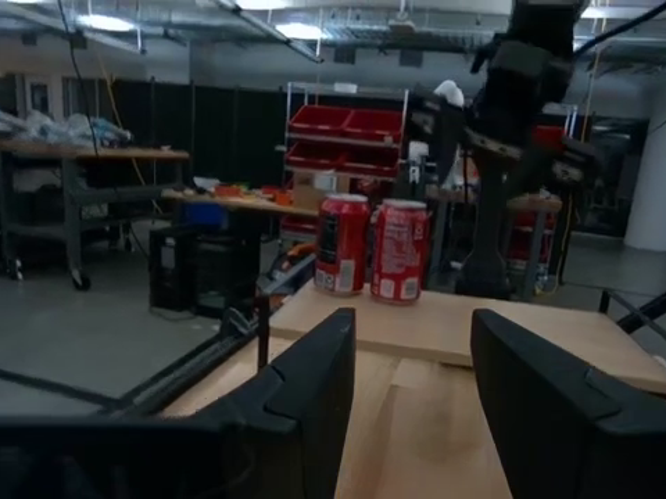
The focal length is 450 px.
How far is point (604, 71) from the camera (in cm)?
480.3
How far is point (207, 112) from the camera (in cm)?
463.9
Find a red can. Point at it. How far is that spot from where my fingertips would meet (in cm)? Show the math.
Where the fingertips would meet: at (417, 332), depth ~ 11.0 cm
Red can: at (343, 214), depth ~ 54.6 cm
Forward = object depth - fingertip depth = 54.6 - 11.0 = 43.6 cm
Right of the fingertips ~ -5.0 cm
Down from the fingertips ~ -6.7 cm
Distance = sqrt(forward**2 + right**2 + down**2) = sqrt(43.6**2 + (-5.0)**2 + (-6.7)**2) = 44.4 cm
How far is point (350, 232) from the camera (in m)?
0.547
